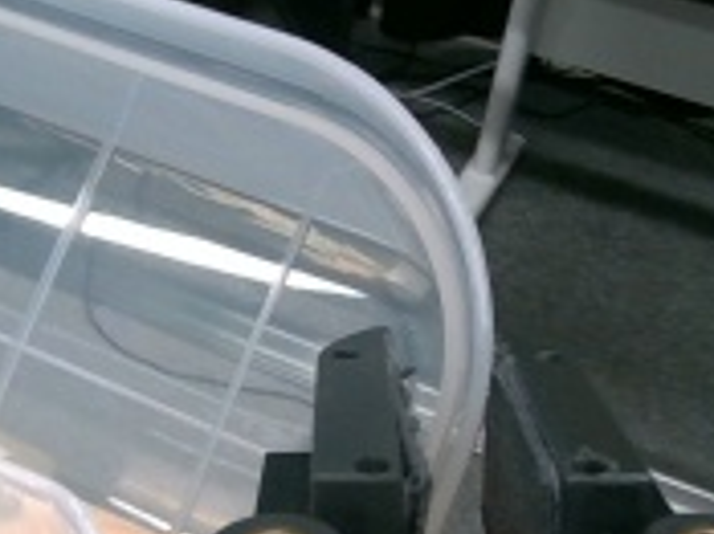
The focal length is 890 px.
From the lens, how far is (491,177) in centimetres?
156.4

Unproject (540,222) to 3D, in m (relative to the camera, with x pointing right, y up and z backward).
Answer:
(0.314, 0.074, -1.524)

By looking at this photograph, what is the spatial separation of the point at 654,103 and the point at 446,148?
0.46 meters

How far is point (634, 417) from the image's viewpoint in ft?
3.99

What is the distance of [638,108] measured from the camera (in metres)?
1.80

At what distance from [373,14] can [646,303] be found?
2.675ft

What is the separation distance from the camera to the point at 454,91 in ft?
5.87

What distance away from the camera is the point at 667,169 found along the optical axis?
5.490 feet

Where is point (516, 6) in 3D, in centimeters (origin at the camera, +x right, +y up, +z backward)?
(24.5, 39.9, -139.9)

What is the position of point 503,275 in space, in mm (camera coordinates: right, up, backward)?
(234, -15, -1415)

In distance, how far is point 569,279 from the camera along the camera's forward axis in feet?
4.67

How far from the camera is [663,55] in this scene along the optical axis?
4.506 ft

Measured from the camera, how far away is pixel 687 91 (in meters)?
1.38

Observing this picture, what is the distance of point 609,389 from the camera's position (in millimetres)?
1251
